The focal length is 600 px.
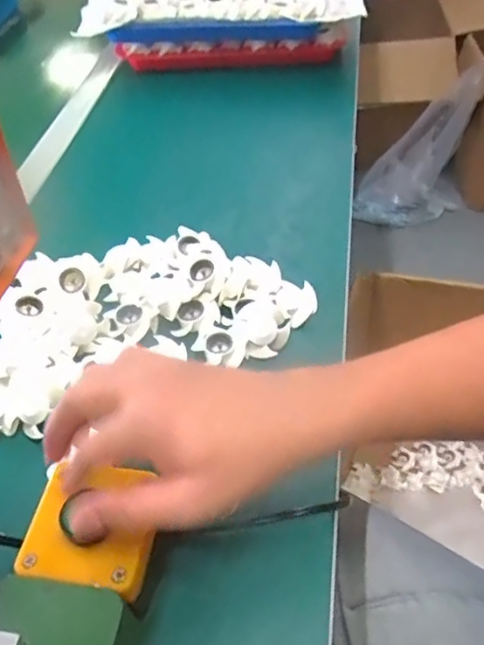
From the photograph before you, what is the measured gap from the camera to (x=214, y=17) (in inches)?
29.73

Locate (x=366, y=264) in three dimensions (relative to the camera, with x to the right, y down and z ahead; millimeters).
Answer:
(388, -182, 1858)

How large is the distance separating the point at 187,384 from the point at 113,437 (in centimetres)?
4.5

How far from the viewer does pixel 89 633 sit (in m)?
0.316

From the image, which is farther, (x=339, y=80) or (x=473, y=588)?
(x=339, y=80)

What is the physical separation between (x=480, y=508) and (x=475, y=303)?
0.356 meters

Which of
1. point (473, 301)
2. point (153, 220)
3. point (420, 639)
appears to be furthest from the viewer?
point (153, 220)

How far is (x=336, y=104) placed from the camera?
90.2 centimetres

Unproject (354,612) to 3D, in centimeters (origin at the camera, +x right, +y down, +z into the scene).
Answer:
(9.8, 24.9, 54.2)

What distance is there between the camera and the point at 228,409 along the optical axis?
12.48 inches

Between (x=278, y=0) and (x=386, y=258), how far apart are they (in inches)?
44.40

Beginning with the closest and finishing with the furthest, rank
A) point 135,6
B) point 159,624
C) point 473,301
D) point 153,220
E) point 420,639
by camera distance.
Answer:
1. point 159,624
2. point 420,639
3. point 135,6
4. point 473,301
5. point 153,220

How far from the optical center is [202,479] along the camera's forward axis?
30.8 centimetres

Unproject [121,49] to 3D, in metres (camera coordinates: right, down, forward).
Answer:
(-0.169, -0.384, 0.821)

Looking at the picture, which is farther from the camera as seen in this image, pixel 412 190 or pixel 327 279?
pixel 412 190

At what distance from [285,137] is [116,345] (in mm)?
592

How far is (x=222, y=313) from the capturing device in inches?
20.31

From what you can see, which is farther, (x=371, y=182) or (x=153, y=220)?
(x=371, y=182)

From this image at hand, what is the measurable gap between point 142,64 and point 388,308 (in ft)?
1.753

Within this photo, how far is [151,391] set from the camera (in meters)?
0.316

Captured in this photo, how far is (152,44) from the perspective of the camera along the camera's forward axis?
80.9 centimetres

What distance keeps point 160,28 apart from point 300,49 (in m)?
0.195

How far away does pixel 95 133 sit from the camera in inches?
38.24
